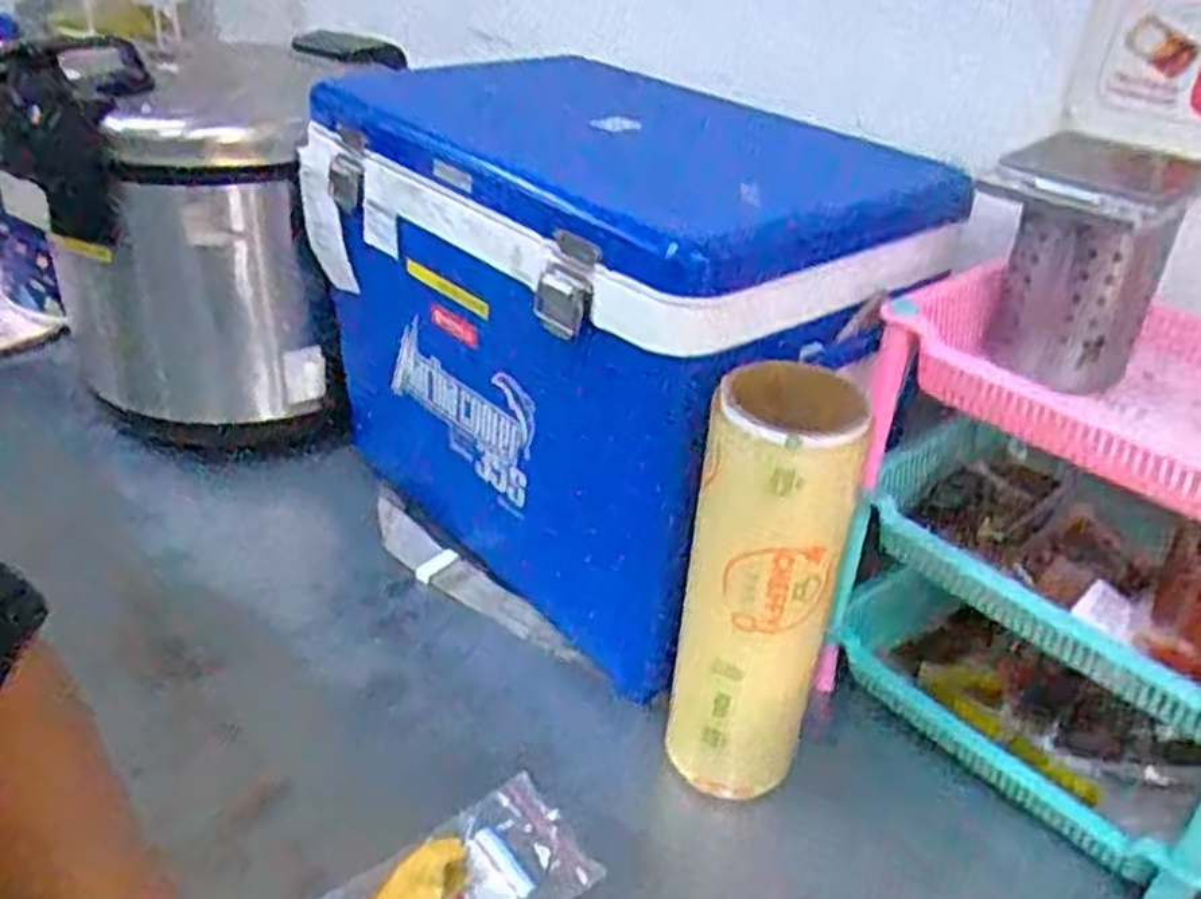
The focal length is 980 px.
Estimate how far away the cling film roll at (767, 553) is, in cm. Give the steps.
Opposite edges: (800, 362), (732, 800)
Physical size ≈ 29.3 cm
Apparent size = √((800 - 732)² + (800 - 362)²) = 443 px
Distance from the camera = focal length · physical size / apparent size = 980 · 29.3 / 443 = 64.8 cm
